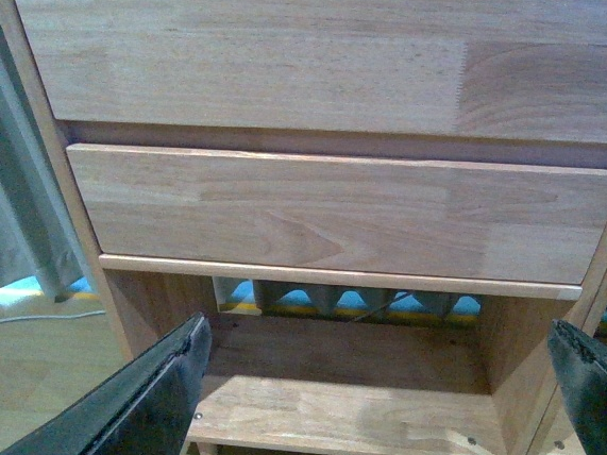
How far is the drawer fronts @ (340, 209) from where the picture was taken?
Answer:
About 43.0 centimeters
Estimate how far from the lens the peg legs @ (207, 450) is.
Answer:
About 73.8 centimeters
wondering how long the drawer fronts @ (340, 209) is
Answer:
About 53.8 centimeters
